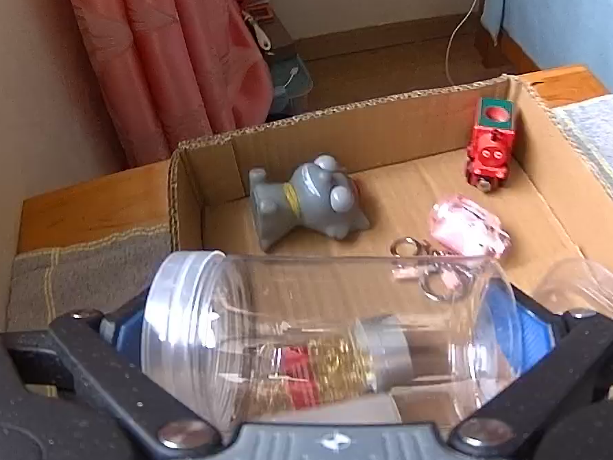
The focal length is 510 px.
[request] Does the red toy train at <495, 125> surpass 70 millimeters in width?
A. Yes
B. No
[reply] B.
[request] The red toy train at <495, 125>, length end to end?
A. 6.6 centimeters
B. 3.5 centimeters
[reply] A.
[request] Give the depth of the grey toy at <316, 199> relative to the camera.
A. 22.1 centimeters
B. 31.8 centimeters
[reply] B.
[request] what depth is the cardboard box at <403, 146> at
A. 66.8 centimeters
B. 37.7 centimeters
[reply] B.
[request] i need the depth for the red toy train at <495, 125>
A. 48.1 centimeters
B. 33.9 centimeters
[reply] B.
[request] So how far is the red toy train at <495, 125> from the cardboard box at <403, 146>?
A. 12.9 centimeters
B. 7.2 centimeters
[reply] B.
